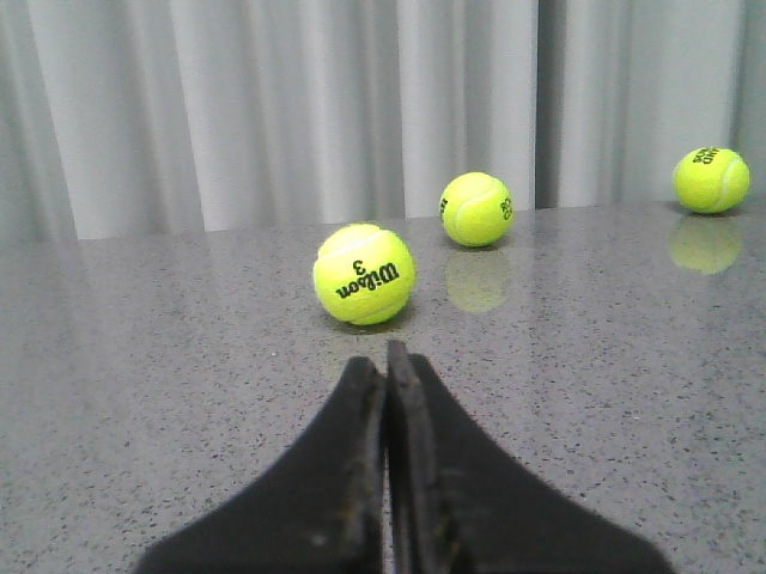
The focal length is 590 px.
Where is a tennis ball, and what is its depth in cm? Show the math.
Pixel: (365, 274)
Endpoints: (314, 274), (415, 274)
Apparent size = 415 − 314 = 101 px
Real size ≈ 6.7 cm
Distance from the camera = focal length × real size / apparent size = 590 × 6.7 / 101 = 39.1 cm
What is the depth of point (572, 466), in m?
0.25
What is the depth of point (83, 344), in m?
0.40
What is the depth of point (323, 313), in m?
0.42
